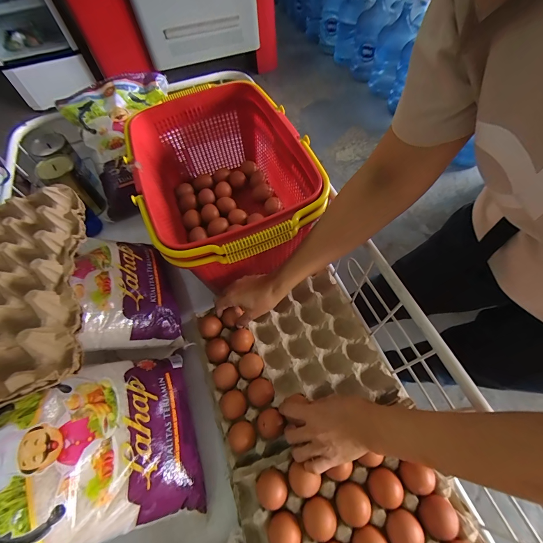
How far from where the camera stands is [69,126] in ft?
2.339

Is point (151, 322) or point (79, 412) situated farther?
point (151, 322)

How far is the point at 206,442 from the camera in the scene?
472 mm

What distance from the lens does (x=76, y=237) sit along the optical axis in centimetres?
39.7

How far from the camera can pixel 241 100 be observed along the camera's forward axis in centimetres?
61.7

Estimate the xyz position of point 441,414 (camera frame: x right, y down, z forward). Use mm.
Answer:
(182, 153, 295)

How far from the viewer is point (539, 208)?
0.736 feet

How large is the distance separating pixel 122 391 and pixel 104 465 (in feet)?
0.290

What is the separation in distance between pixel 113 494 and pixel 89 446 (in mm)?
67

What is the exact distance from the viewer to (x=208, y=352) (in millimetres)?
504

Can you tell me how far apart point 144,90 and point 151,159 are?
27.9cm

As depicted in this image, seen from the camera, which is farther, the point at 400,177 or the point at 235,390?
the point at 235,390

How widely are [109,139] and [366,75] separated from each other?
230.9 cm

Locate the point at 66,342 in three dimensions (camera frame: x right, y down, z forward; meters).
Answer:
(-0.234, 0.081, 0.315)

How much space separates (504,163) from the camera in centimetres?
23.2

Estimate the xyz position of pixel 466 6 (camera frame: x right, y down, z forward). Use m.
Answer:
(0.135, -0.183, 0.190)

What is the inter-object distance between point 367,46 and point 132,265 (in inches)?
99.48

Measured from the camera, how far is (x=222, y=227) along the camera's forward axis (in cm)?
63.5

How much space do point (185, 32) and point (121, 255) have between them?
2166 mm

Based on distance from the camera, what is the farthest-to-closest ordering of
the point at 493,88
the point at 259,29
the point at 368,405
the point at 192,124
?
the point at 259,29, the point at 192,124, the point at 368,405, the point at 493,88

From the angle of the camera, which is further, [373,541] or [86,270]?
[86,270]

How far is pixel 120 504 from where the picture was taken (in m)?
0.344

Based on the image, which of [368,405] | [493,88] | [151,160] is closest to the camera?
[493,88]
